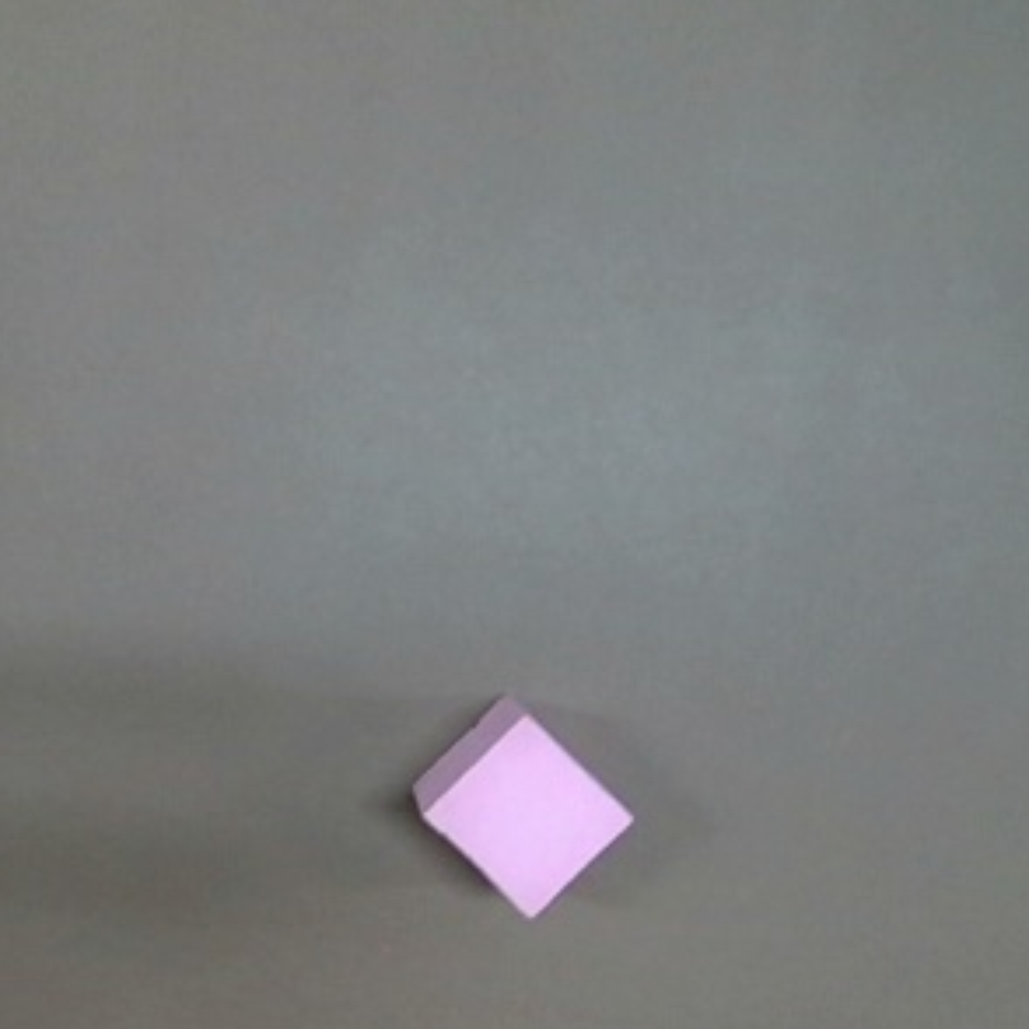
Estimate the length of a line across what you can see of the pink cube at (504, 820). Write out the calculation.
Physical span ≈ 5.6 cm
Edges: (469, 856), (568, 757)
Apparent span = √((568 − 469)² + (856 − 757)²) = 140 px
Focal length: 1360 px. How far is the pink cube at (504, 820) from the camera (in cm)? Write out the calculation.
Distance = focal length × physical span / apparent span = 1360 × 5.6 / 140 = 54.4 cm
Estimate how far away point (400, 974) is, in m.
0.613
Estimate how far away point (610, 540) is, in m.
0.592
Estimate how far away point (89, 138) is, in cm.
57.8
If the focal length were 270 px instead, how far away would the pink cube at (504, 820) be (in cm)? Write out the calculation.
Distance = focal length × physical span / apparent span = 270 × 5.6 / 140 = 10.8 cm
